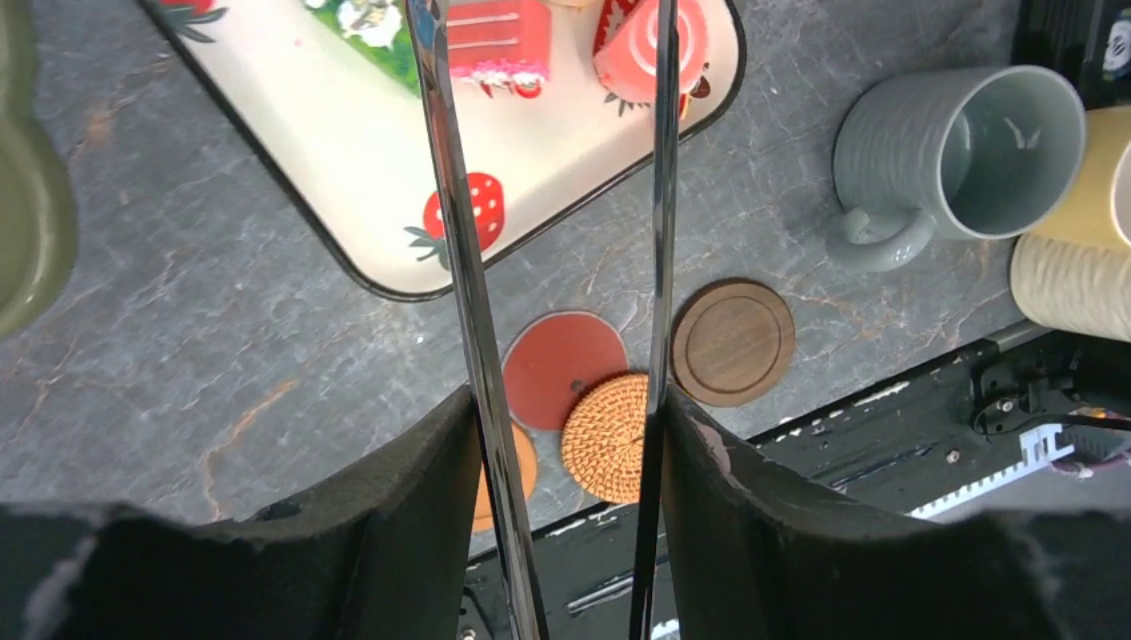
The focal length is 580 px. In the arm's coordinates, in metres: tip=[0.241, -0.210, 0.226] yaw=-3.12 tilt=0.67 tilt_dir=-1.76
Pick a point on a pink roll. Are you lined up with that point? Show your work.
Pink roll: pixel (626, 56)
Spot straight below the gripper: (512, 271)
Gap right in the picture ≈ 0.061 m
Gap up in the picture ≈ 0.118 m
Picture right, in the arm's axes = (cos(yaw), sin(yaw)) = (cos(-3.12), sin(-3.12)) = (-1.000, -0.022)
Picture up, in the arm's axes = (-sin(yaw), cos(yaw)) = (0.022, -1.000)
Move = gap right × picture right + gap up × picture up = 0.061 × (-1.000, -0.022) + 0.118 × (0.022, -1.000) = (-0.058, -0.119) m
Target = tip + move = (0.241, -0.210) + (-0.058, -0.119) = (0.183, -0.329) m
Length of the move = √((-0.058)² + (-0.119)²) = 0.132 m
Lined up (within 0.02 m)? 0.132 ≥ 0.02, so no
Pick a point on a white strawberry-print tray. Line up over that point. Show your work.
White strawberry-print tray: pixel (331, 114)
Spot straight below the gripper: (512, 271)
Gap right in the picture ≈ -0.096 m
Gap up in the picture ≈ 0.091 m
Picture right, in the arm's axes = (cos(yaw), sin(yaw)) = (cos(-3.12), sin(-3.12)) = (-1.000, -0.022)
Picture up, in the arm's axes = (-sin(yaw), cos(yaw)) = (0.022, -1.000)
Move = gap right × picture right + gap up × picture up = -0.096 × (-1.000, -0.022) + 0.091 × (0.022, -1.000) = (0.098, -0.089) m
Target = tip + move = (0.241, -0.210) + (0.098, -0.089) = (0.339, -0.299) m
Length of the move = √(0.098² + (-0.089)²) = 0.132 m
Lined up already (within 0.02 m)? 0.132 ≥ 0.02, so no
